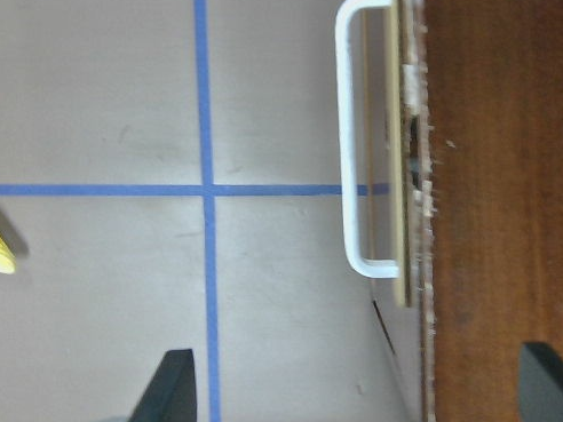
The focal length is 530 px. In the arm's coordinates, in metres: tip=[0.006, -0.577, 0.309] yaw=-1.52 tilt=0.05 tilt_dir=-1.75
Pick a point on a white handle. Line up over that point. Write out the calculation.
White handle: at (369, 0)
Spot straight below the gripper: (311, 188)
Offset right in the picture ≈ 0.028 m
Offset up in the picture ≈ 0.133 m
Picture right, in the arm's axes = (cos(yaw), sin(yaw)) = (cos(-1.52), sin(-1.52)) = (0.051, -0.999)
Picture up, in the arm's axes = (-sin(yaw), cos(yaw)) = (0.999, 0.051)
Move = offset right × picture right + offset up × picture up = 0.028 × (0.051, -0.999) + 0.133 × (0.999, 0.051) = (0.134, -0.021) m
Target = tip + move = (0.006, -0.577) + (0.134, -0.021) = (0.140, -0.598) m
Length of the move = √(0.134² + (-0.021)²) = 0.136 m
Already lined up (within 0.02 m)? 0.136 ≥ 0.02, so no
